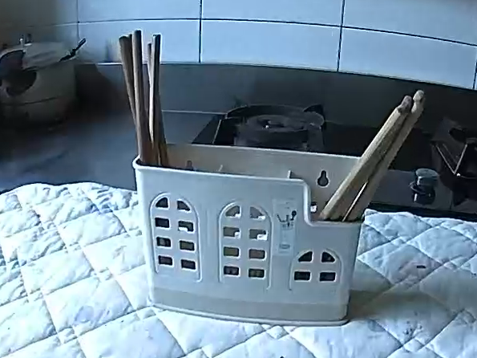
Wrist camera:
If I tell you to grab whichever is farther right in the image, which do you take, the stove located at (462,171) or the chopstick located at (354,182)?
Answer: the stove
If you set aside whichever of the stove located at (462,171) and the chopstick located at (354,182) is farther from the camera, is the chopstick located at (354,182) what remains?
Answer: yes
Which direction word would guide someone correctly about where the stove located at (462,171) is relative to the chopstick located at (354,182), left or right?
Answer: right
